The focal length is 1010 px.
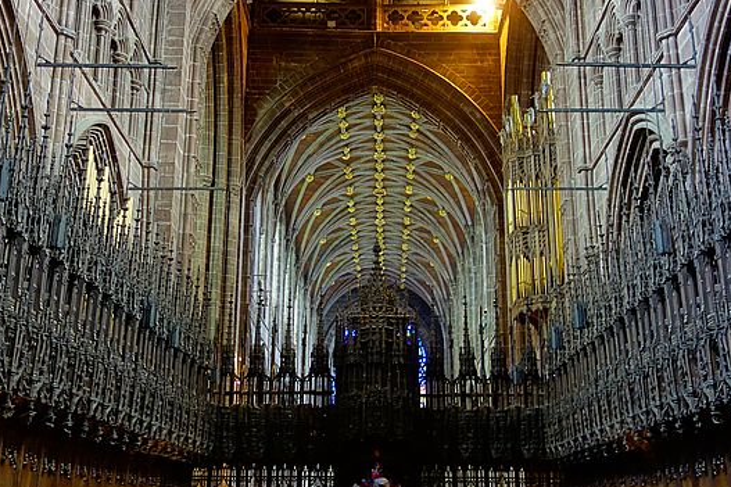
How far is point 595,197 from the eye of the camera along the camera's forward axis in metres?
17.0

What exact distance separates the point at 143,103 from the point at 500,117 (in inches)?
490

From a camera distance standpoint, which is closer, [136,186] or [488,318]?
[136,186]

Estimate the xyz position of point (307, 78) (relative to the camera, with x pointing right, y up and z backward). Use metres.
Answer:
(-1.55, 4.40, -26.76)

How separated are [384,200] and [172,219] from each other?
976 inches

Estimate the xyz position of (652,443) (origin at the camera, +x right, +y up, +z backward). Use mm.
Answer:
(3442, -2387, -12278)

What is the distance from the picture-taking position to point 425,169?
36923mm

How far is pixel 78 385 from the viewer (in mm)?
10832

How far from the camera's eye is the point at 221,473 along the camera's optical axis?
18.6 meters

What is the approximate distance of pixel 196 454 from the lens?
16.6m

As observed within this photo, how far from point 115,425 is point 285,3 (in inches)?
669

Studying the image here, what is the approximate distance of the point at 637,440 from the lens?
12.5 metres

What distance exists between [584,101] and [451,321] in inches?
1190

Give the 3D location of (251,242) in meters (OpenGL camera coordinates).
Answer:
(-3.08, 0.05, -27.49)

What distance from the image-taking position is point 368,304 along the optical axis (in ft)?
69.5

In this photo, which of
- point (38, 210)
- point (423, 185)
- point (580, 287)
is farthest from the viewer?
point (423, 185)

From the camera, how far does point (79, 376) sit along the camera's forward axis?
429 inches

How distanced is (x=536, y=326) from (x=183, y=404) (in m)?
8.49

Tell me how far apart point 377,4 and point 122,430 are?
53.9ft

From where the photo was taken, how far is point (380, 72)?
26989 millimetres

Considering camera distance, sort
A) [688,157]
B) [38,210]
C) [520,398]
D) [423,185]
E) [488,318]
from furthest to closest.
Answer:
[423,185] → [488,318] → [520,398] → [688,157] → [38,210]

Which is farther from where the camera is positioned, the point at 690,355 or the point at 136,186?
the point at 136,186

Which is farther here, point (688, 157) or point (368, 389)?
point (368, 389)
